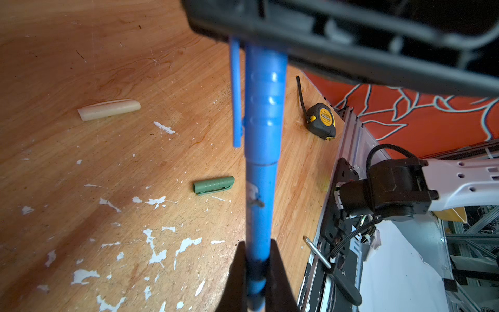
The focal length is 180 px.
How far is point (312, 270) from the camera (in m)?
0.289
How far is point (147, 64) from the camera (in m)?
0.256
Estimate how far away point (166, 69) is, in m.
0.270
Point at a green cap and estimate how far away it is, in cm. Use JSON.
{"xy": [214, 185], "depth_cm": 23.6}
